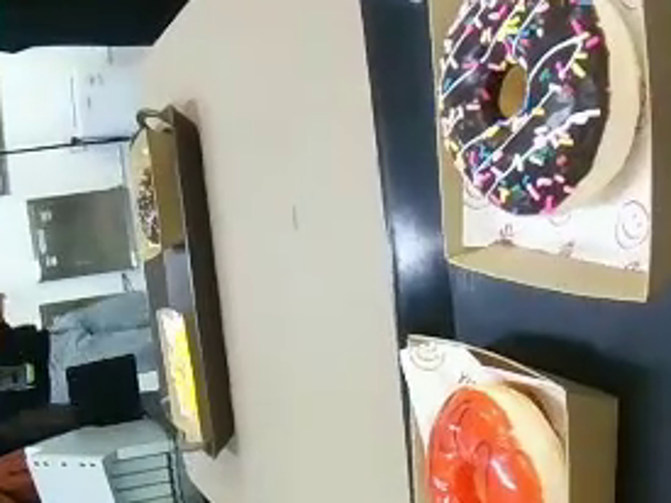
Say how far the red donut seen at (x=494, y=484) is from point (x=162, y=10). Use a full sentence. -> Between the red donut seen at (x=494, y=484) and point (x=162, y=10), the distance is 109.9 in.
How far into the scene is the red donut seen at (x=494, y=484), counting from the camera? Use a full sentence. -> The depth of the red donut seen at (x=494, y=484) is 14.6 in.
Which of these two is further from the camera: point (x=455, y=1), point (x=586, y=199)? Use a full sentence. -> In terms of distance to the camera, between point (x=455, y=1) and point (x=586, y=199) the larger belongs to point (x=455, y=1).
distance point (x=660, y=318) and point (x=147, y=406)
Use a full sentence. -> The segment joining point (x=660, y=318) and point (x=147, y=406) has a length of 95.1 in.
